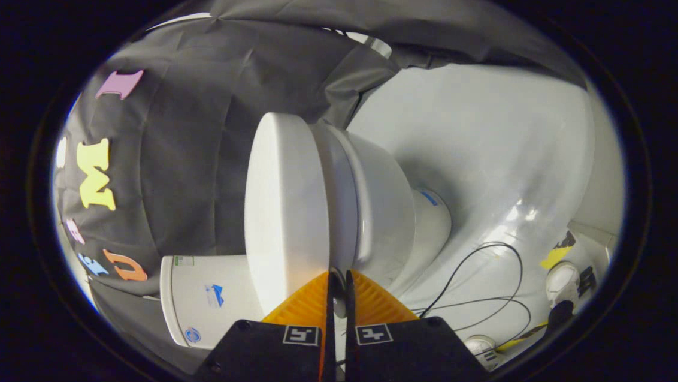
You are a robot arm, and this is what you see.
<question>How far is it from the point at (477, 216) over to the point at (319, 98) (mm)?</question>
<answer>approx 850 mm</answer>
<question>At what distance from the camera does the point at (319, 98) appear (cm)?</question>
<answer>Looks like 82.3 cm.</answer>
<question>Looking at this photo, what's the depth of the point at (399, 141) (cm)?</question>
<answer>Roughly 62.7 cm.</answer>
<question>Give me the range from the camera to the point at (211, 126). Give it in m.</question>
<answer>Somewhere near 0.674 m.</answer>
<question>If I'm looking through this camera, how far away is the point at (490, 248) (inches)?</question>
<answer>Roughly 12.3 in.</answer>
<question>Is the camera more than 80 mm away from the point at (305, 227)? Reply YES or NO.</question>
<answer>YES</answer>
